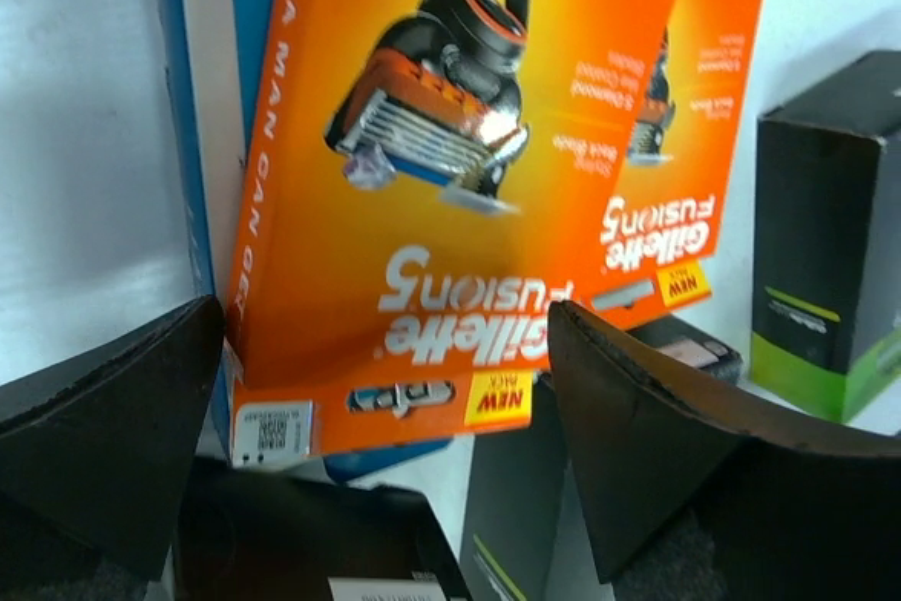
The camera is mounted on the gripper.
If a vertical crop line were drawn between the blue-and-white pack at column 247, row 34 and the orange pack at column 442, row 141, which side, left or right, should you keep to retain the blue-and-white pack at column 247, row 34? Return JSON. -> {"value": "left"}
On the horizontal interval spanning the centers of the blue-and-white pack at column 247, row 34 and the orange pack at column 442, row 141, which end, left or right, is the orange pack at column 442, row 141 at? Return JSON. -> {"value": "right"}
